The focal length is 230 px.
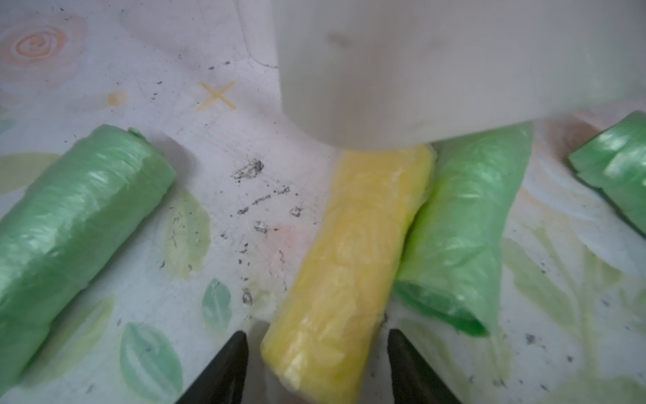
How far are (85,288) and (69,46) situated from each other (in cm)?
17.0

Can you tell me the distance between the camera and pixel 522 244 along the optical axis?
0.390 feet

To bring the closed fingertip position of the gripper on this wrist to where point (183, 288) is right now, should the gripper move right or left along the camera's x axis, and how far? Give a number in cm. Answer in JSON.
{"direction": "left", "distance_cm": 6.2}

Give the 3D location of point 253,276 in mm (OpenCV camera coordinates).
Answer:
(-30, 29, 108)

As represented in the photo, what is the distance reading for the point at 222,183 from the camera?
0.125m

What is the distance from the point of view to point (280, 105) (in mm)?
147

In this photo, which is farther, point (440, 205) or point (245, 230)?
point (245, 230)

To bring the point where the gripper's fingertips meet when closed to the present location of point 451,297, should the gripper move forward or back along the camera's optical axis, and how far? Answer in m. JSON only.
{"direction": "back", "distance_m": 0.018}

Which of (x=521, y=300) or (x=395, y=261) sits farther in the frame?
(x=521, y=300)

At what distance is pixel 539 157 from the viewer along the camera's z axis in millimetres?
139

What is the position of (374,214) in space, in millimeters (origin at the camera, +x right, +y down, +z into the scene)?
(22, 1, 87)

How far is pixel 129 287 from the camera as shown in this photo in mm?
104

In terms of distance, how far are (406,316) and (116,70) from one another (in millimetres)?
228

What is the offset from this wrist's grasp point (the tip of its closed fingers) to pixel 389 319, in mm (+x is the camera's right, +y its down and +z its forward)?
(32, -5, 7)

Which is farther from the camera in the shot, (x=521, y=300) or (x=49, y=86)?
(x=49, y=86)

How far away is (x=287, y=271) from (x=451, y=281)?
68 millimetres

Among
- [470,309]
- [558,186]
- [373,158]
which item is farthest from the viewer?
[558,186]

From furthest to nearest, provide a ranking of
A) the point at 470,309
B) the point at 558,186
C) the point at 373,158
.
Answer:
the point at 558,186, the point at 373,158, the point at 470,309

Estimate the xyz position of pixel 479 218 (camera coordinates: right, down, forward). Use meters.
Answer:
(0.065, 0.003, 0.091)

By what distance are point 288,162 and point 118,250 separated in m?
0.093

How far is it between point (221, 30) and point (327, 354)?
0.213 meters

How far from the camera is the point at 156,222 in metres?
0.115

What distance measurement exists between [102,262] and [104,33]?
0.171 m

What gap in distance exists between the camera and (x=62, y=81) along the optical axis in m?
0.148

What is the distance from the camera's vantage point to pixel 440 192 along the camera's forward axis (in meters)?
0.099

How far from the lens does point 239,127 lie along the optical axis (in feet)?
0.457

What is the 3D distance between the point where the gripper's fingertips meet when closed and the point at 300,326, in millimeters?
28
